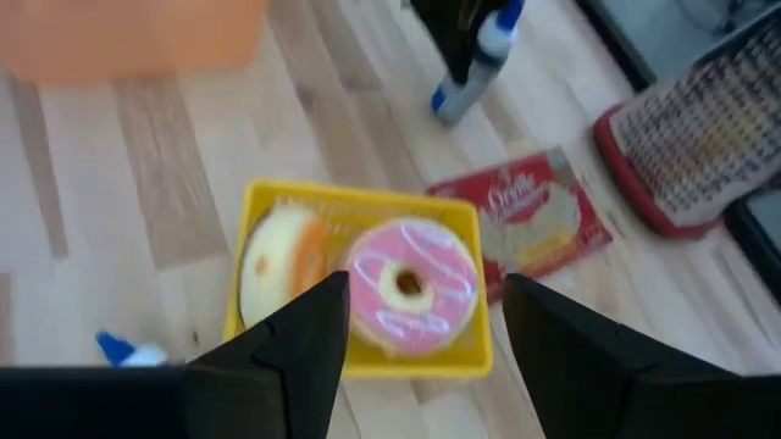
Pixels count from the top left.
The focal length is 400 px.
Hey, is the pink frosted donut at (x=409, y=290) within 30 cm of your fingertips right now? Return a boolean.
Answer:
true
